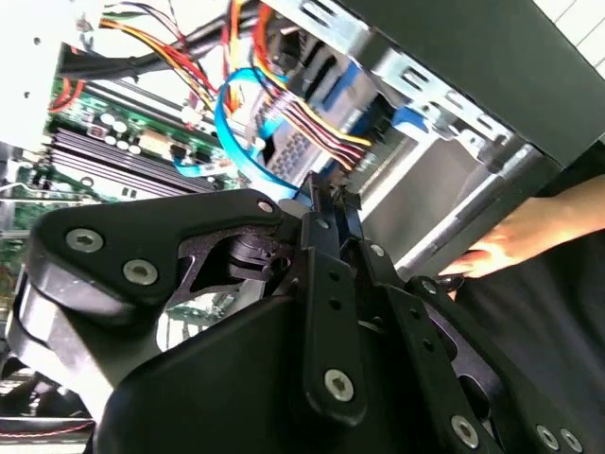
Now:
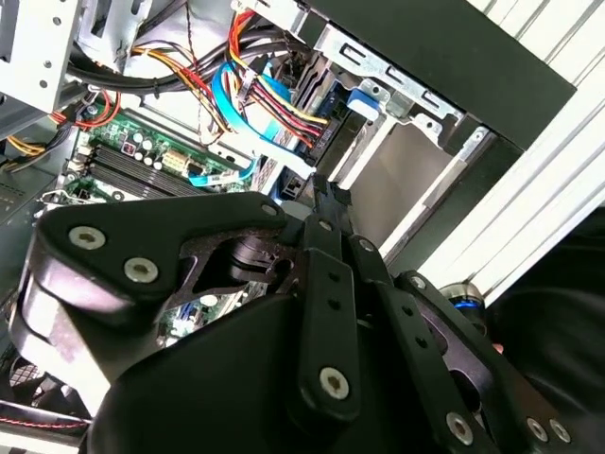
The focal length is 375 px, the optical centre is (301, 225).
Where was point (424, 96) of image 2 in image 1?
[479, 118]
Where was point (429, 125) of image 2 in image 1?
[472, 140]
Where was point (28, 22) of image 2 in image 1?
out of view
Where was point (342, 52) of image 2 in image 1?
[403, 76]
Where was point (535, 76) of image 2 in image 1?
[596, 98]
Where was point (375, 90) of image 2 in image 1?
[425, 108]
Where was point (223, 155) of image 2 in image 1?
[207, 131]
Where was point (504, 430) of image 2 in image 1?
on the gripper
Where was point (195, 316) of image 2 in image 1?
hidden
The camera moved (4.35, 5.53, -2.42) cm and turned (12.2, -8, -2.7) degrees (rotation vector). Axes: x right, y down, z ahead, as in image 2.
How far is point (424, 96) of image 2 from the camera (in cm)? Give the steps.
Same point in image 1: (479, 118)
Lens distortion: small
With the camera's turn undone = (479, 118) rotated by (-12.2, 8, 2.7) degrees = (543, 206)
Disparity in x = 543 - 424 = 119 px
Pixels from centre = 543 - 301 = 242 px
Depth = (focal length * move right - pixels from centre * move ahead) / disparity = (375 * 4.35 - 242 * (-2.42)) / 119 = (1631.25 - (-585.64)) / 119 = 2216.89 / 119 = 18.6 cm
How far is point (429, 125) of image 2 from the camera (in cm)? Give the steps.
Same point in image 1: (472, 140)
Lens distortion: small
With the camera's turn undone = (472, 140) rotated by (-12.2, 8, 2.7) degrees = (537, 228)
Disparity in x = 537 - 429 = 108 px
Pixels from centre = 537 - 301 = 236 px
Depth = (focal length * move right - pixels from centre * move ahead) / disparity = (375 * 4.35 - 236 * (-2.42)) / 108 = (1631.25 - (-571.12)) / 108 = 2202.37 / 108 = 20.4 cm
